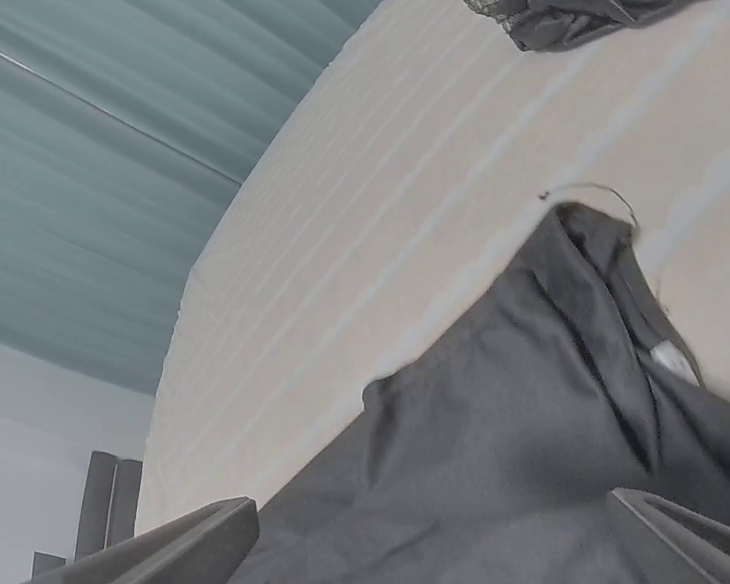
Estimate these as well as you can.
What's the z-distance of the point at (443, 72) from the camera? Use a full sentence. The point at (443, 72) lies at roughly 40.7 centimetres from the camera.
Based on this photo, what's the distance between the point at (227, 230) and the point at (443, 72)? Use a full sentence. The Euclidean distance from the point at (227, 230) to the point at (443, 72) measures 88.8 centimetres.
Which one is more in the foreground, the point at (521, 397) or the point at (323, 95)? Use a full sentence. Comparing the point at (521, 397) with the point at (323, 95), the nearer to the camera is the point at (521, 397).
